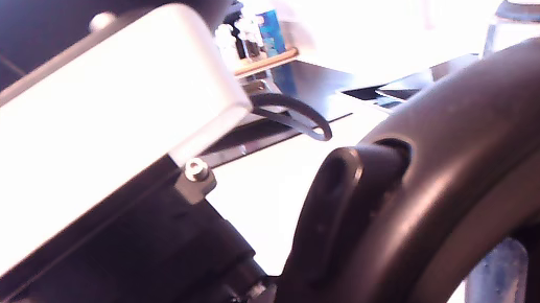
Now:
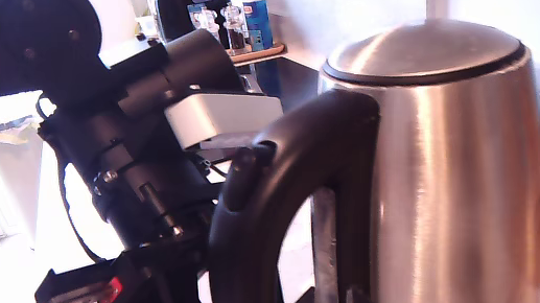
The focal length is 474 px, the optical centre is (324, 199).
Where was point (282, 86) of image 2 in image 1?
[298, 86]
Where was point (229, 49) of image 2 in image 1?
[245, 58]
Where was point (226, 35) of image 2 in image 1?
[242, 45]
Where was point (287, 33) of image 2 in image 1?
[298, 38]
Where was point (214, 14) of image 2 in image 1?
[230, 27]
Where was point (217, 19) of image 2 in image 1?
[233, 31]
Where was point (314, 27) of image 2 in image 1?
[322, 29]
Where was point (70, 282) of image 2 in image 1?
moved
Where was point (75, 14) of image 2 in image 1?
moved
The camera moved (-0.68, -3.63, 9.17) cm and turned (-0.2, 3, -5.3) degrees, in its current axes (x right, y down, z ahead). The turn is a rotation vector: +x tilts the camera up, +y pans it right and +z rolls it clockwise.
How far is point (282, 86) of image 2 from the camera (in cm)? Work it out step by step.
Match in image 1: (298, 86)
Lens distortion: small
With the camera's turn undone = (298, 86) rotated by (0.2, -3, 5.3) degrees = (284, 81)
Shift in y = 81 − 86 = -5 px, too small to triangulate
Depth ≈ 93.3 cm
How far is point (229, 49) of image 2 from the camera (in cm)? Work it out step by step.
Match in image 1: (245, 58)
Lens distortion: small
With the camera's turn undone = (245, 58) rotated by (0.2, -3, 5.3) degrees = (233, 47)
Shift in x = 233 − 229 = 4 px, too small to triangulate
Depth ≈ 113.1 cm
